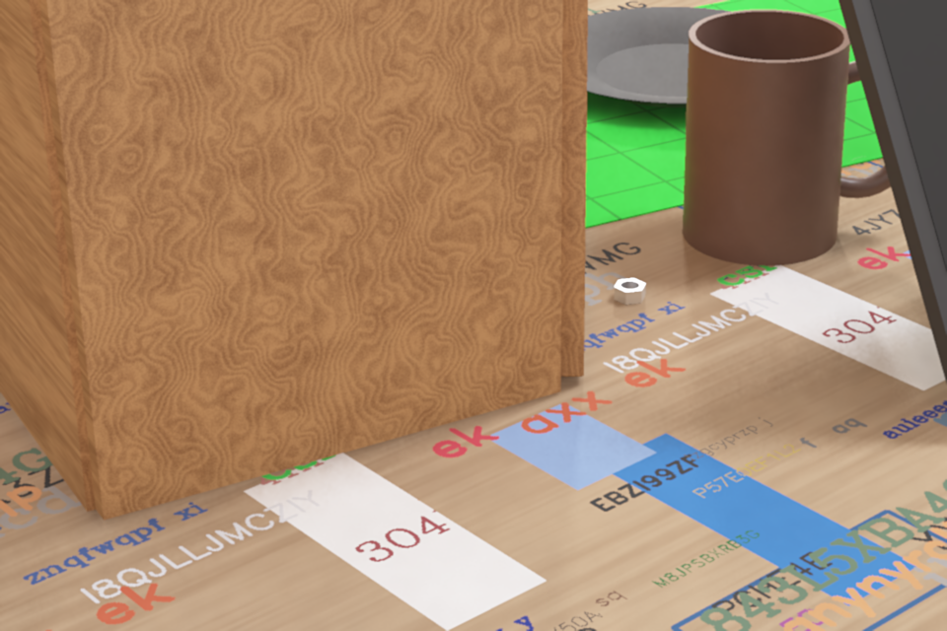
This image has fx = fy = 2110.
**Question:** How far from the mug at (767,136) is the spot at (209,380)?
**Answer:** Roughly 12.1 inches.

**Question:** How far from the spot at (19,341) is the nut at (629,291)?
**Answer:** Roughly 11.0 inches.

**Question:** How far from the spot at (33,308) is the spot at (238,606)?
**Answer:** Roughly 5.8 inches.

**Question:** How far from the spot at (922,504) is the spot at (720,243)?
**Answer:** Roughly 9.0 inches.

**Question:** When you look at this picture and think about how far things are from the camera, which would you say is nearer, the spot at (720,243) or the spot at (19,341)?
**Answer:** That would be the spot at (19,341).

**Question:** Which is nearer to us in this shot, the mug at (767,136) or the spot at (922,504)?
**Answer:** The spot at (922,504) is closer.

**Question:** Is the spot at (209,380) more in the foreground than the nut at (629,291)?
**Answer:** yes

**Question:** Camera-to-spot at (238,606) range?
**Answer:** Close to 29.6 inches.

